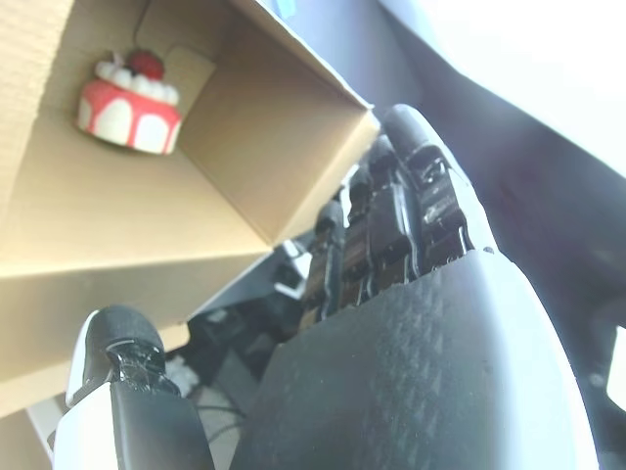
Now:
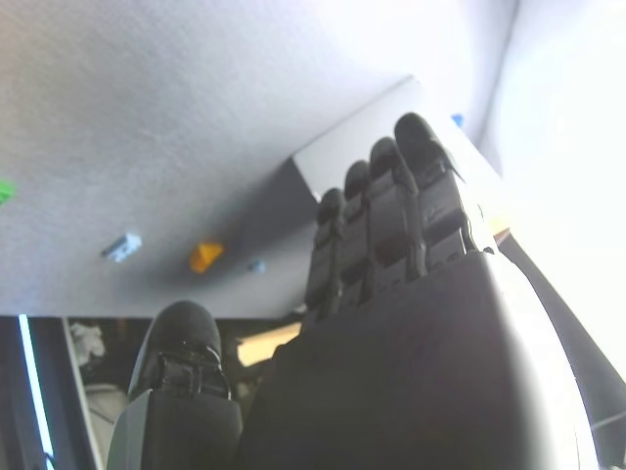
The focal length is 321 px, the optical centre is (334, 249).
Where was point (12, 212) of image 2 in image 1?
out of view
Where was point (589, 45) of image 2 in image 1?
out of view
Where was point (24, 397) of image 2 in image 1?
out of view
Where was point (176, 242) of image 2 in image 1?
out of view
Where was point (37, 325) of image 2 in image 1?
out of view
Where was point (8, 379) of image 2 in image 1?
out of view
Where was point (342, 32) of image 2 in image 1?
out of view
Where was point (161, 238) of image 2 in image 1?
out of view
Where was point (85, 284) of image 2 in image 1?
out of view
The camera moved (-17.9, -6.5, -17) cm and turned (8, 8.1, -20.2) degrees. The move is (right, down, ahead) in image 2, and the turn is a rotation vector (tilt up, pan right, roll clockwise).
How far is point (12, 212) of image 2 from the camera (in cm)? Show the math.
In image 1: out of view, so can't triangulate
Depth: about 23.2 cm
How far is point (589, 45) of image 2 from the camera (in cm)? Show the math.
In image 1: out of view, so can't triangulate
Depth: about 26.1 cm
